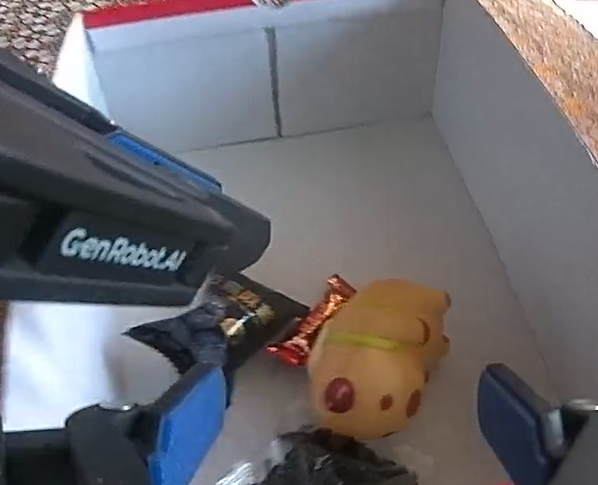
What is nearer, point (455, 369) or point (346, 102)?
point (455, 369)

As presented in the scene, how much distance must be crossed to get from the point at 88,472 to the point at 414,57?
324 millimetres

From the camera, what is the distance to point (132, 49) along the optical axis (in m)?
0.320

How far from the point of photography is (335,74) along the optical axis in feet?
1.169

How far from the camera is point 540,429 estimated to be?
92mm

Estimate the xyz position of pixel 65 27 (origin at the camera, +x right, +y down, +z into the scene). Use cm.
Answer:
(-20.6, -18.4, 51.4)

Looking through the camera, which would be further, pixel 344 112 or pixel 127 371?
pixel 344 112

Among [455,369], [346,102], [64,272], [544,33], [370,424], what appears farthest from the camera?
[544,33]

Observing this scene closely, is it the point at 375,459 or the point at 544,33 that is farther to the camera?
the point at 544,33

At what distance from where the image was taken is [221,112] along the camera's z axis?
14.33 inches

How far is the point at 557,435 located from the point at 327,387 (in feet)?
0.484

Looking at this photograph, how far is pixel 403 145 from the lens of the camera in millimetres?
374

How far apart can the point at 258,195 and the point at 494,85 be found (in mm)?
142

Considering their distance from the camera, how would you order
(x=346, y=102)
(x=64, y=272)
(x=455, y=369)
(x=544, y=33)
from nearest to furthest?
(x=64, y=272) < (x=455, y=369) < (x=346, y=102) < (x=544, y=33)

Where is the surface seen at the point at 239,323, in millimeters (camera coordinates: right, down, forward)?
(-25, 34, 269)

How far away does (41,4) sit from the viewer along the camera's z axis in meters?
0.547

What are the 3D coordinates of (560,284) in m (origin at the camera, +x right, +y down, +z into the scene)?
(0.108, 0.018, 0.251)

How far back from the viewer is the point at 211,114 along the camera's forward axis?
1.191ft

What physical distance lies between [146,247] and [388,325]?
155 millimetres

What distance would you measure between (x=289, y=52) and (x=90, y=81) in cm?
10.8

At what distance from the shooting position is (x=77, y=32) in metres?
0.295

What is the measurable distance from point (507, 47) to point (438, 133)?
4.55 inches

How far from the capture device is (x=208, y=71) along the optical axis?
13.41 inches
